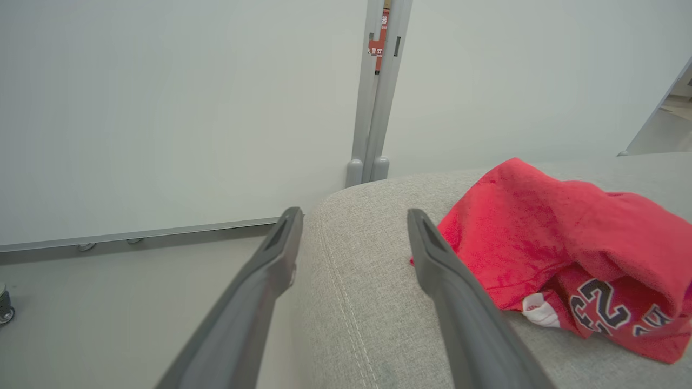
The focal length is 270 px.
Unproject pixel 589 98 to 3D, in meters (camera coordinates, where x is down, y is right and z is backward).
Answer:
(-0.261, 0.662, -0.690)

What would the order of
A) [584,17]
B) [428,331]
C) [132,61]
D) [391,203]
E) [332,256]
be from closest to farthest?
[428,331]
[332,256]
[391,203]
[132,61]
[584,17]

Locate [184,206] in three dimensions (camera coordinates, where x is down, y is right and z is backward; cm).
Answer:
(2.7, -35.8, -58.4)

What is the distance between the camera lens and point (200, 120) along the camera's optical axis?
488 millimetres

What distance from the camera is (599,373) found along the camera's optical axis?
16.7 centimetres

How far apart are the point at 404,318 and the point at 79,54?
578 millimetres

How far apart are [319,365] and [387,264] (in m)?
0.106

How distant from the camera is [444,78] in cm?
56.2

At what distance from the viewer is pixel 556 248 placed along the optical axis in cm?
17.6

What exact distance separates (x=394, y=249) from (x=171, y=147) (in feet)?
1.559

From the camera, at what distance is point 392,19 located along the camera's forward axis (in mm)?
473

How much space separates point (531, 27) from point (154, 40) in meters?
0.710

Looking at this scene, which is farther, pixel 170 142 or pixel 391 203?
pixel 170 142

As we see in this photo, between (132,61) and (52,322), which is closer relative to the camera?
(132,61)

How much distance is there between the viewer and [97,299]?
0.531 metres

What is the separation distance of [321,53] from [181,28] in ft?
0.737

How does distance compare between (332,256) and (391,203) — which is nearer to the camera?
(332,256)

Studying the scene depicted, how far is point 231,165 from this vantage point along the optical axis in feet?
1.826

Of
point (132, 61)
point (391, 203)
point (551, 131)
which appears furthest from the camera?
point (551, 131)

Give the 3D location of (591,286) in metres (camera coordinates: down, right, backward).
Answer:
(0.058, 0.154, -0.159)

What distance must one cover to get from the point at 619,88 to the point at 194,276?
1.213m

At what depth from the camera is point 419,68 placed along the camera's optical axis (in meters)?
0.537

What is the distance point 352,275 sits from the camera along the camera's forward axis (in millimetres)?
251
